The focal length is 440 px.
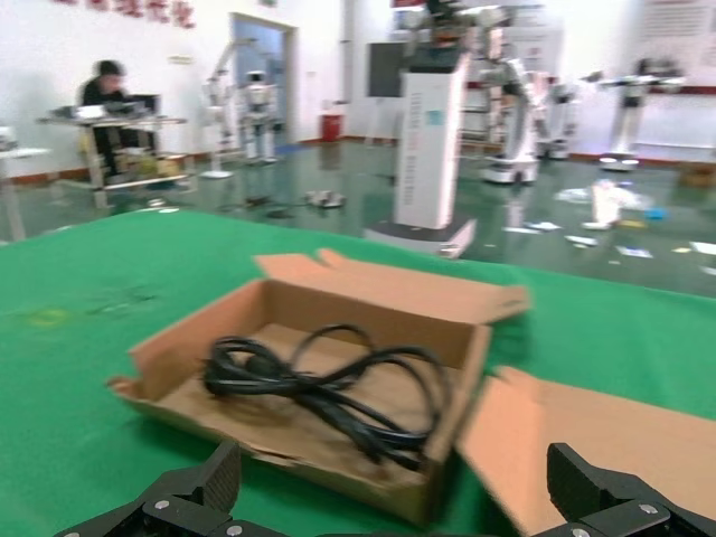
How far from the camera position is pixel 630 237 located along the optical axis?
3.472 metres

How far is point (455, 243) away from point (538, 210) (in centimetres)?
204.9

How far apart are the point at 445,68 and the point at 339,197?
2.131 m

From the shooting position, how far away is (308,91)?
643.6 cm

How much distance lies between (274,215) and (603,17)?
206.48 inches

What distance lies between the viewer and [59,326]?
19.02 inches

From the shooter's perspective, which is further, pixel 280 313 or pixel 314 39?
pixel 314 39

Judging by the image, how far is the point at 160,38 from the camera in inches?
186.86

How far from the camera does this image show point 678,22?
5.451m

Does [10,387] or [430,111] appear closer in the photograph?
[10,387]

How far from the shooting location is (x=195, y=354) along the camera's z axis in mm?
403

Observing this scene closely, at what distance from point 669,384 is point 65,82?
16.851 feet

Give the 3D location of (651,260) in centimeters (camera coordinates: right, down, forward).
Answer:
(203.5, -7.7, 303.3)

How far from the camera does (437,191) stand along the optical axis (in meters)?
2.496

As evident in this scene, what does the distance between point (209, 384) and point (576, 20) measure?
23.503ft

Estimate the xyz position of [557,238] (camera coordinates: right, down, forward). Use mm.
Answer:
(1532, -251, 3393)

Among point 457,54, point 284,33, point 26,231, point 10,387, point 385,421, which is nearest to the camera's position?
point 385,421

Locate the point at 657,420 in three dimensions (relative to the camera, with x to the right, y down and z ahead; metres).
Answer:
(0.243, 0.122, 0.355)

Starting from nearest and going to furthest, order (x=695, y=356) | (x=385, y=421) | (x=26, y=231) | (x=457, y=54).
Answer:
(x=385, y=421) < (x=695, y=356) < (x=457, y=54) < (x=26, y=231)

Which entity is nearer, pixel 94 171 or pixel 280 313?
pixel 280 313

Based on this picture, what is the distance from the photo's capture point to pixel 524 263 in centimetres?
290.1

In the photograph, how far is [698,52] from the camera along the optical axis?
17.882ft

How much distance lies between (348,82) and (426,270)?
681.3 centimetres
